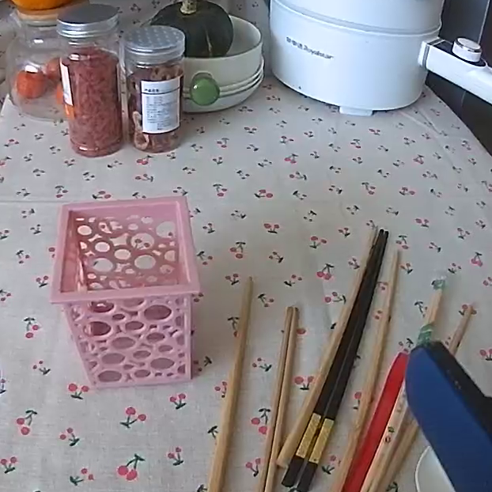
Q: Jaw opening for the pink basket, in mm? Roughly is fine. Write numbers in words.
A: seventy-six millimetres
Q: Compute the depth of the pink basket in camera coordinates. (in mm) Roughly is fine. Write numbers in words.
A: three hundred twenty-eight millimetres
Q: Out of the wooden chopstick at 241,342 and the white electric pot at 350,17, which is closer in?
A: the wooden chopstick
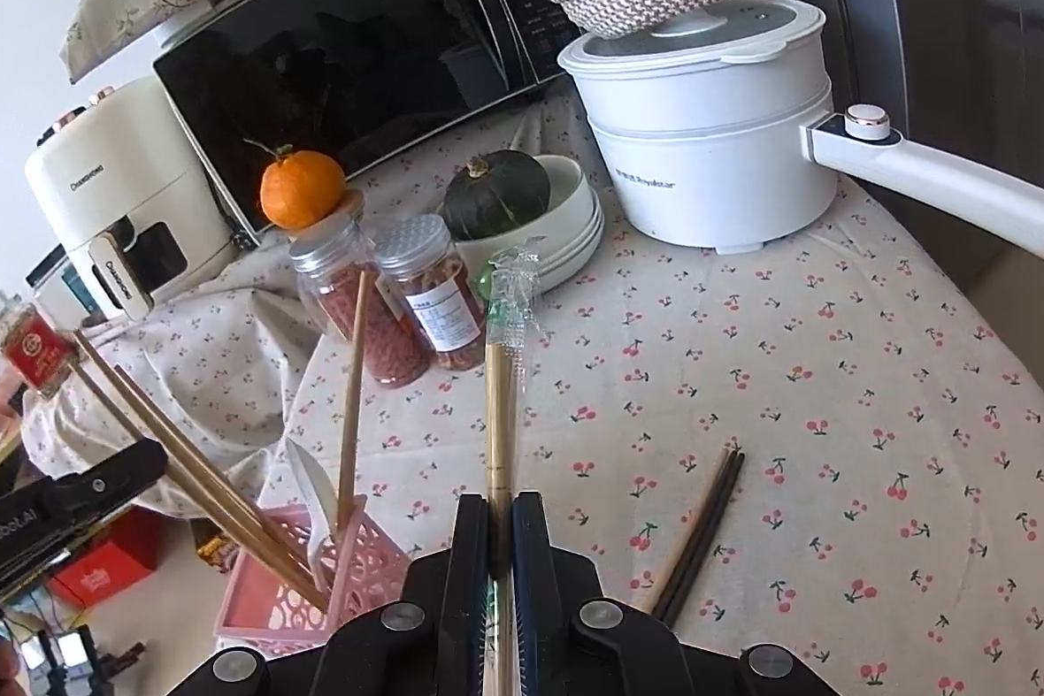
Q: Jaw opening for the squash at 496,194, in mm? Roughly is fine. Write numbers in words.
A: one hundred millimetres
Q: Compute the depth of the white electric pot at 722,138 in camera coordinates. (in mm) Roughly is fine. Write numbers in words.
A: three hundred forty-six millimetres
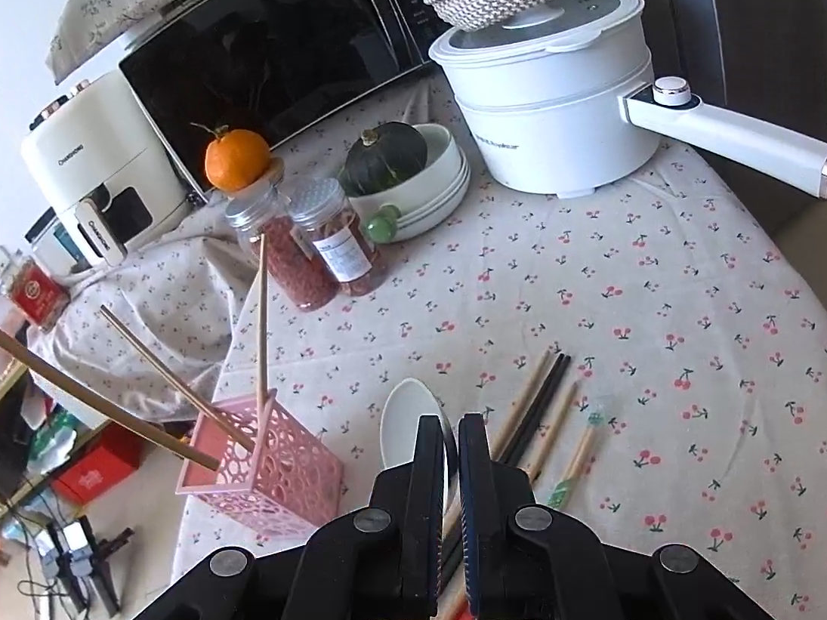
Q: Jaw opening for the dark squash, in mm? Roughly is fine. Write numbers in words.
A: one hundred one millimetres
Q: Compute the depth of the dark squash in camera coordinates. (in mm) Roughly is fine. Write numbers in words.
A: four hundred eighty-eight millimetres
